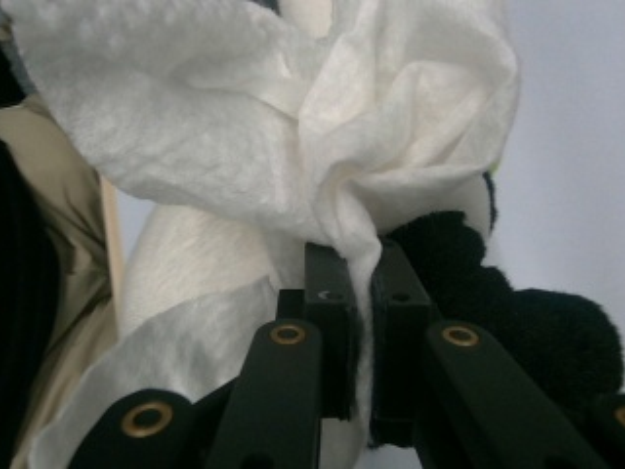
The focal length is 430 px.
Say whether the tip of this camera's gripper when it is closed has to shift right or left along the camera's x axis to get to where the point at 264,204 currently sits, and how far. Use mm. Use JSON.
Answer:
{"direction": "left", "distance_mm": 19}

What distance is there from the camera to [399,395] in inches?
3.18

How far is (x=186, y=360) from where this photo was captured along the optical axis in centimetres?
12.8

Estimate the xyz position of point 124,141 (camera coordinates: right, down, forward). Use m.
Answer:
(-0.045, -0.022, 0.101)

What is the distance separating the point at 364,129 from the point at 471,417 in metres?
0.06

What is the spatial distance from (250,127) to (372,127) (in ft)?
0.11

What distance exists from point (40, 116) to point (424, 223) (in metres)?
0.38

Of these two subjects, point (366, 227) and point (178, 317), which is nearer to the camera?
point (366, 227)

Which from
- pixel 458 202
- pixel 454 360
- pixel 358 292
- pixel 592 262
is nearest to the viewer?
pixel 454 360

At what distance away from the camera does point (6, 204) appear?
317 millimetres

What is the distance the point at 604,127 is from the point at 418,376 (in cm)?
27.3

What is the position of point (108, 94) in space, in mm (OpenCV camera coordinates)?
(-48, -33, 99)

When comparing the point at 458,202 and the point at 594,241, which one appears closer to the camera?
the point at 458,202

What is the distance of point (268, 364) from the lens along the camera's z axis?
0.07 m

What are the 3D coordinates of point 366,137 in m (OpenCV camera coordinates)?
(0.012, -0.022, 0.097)

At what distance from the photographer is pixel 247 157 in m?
0.11

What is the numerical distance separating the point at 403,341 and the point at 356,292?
0.062 feet

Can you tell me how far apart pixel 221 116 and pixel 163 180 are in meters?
0.02

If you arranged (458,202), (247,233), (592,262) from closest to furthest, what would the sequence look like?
(458,202)
(247,233)
(592,262)

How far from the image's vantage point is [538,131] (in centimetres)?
27.0

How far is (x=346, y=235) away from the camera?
0.319 ft

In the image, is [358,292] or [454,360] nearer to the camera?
[454,360]

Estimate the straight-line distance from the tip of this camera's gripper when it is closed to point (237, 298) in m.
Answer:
0.04

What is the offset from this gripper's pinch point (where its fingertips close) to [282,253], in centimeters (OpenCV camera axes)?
(-1.6, -0.1, 1.4)

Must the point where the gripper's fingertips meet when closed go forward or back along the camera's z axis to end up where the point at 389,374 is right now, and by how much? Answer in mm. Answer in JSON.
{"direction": "back", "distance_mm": 33}

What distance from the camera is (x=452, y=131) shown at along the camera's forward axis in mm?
104

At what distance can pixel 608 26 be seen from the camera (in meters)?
0.29
